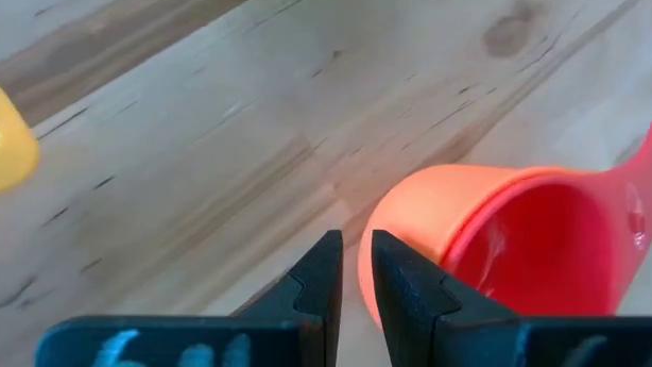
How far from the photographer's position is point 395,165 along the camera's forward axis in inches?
5.77

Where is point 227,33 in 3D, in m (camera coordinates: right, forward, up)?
(-0.033, 0.116, 0.050)

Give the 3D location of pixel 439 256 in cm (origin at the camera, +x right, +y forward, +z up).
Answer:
(3.1, 9.3, -2.0)

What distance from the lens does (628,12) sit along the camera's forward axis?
0.181 m

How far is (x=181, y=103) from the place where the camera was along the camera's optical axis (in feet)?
0.377

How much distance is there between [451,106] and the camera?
0.152 m

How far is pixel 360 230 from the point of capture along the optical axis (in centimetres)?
14.6

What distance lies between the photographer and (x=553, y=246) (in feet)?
0.405

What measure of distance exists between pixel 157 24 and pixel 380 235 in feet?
0.314

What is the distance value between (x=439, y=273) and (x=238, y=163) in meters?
0.080

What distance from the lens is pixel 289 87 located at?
4.97 inches

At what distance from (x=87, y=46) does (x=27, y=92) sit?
22 millimetres

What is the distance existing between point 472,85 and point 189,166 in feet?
0.407

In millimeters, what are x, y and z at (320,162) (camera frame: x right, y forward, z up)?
(-2, 135, 8)

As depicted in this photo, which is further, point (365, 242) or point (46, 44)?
point (365, 242)

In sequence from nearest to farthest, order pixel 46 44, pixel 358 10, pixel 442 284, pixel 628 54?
pixel 442 284, pixel 46 44, pixel 358 10, pixel 628 54

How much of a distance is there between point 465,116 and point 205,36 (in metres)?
0.113

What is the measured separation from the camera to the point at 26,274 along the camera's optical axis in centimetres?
10.7

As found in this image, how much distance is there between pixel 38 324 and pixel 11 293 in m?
0.013

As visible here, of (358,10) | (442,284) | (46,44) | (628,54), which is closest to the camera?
(442,284)

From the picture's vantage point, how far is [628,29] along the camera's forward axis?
183mm

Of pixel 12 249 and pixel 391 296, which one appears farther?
pixel 12 249

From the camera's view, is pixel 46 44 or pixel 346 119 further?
pixel 346 119
